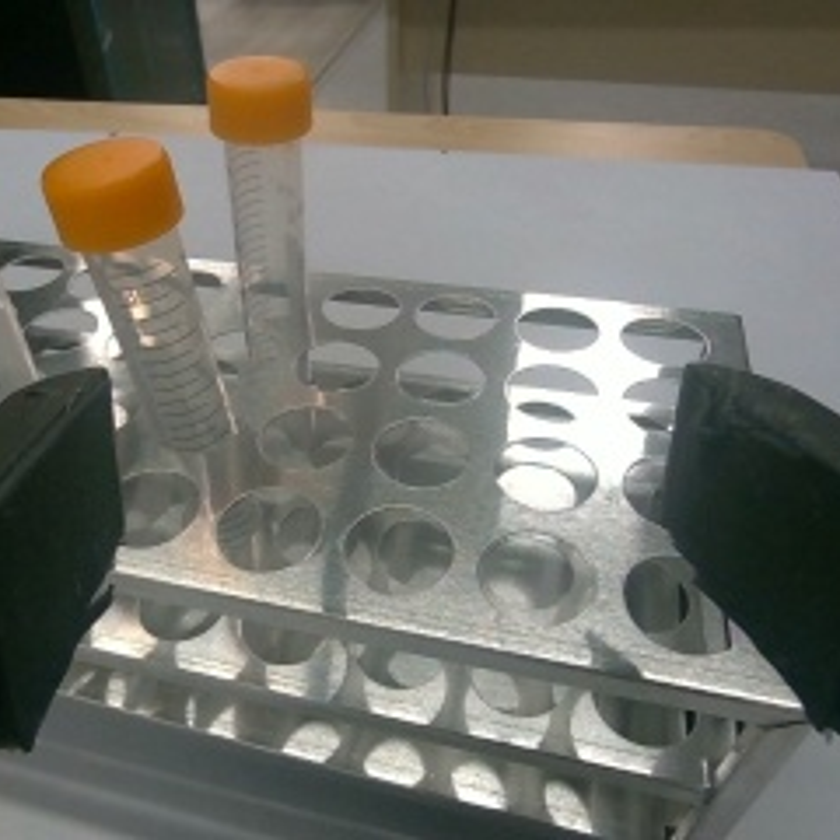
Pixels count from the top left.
Tell me the distance between the orange cap at (260,92) and the orange-capped tube at (110,187). A rough figure will do. Spell it out. Five centimetres.
